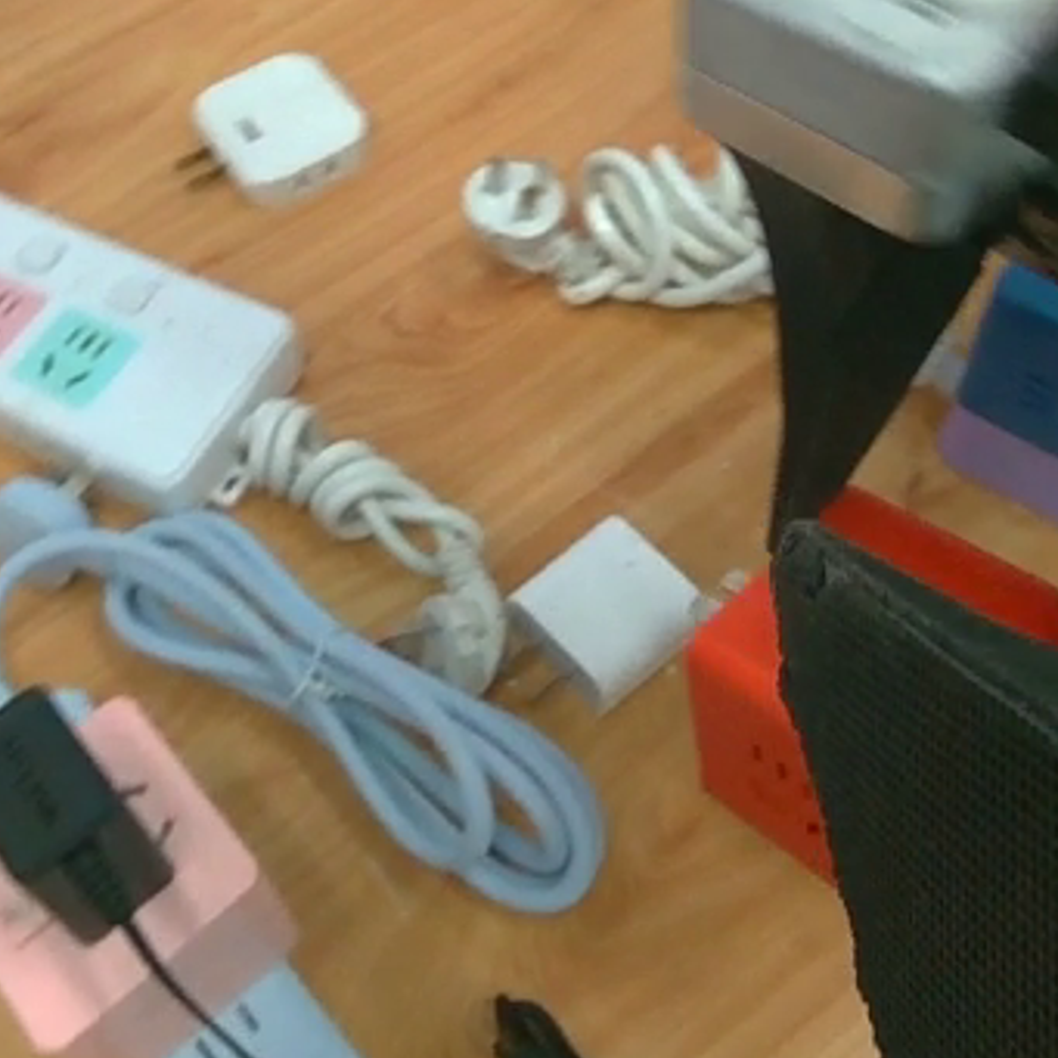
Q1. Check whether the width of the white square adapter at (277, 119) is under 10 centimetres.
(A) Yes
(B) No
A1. (A) Yes

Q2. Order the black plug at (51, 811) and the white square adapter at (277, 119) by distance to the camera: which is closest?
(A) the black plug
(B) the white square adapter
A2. (A) the black plug

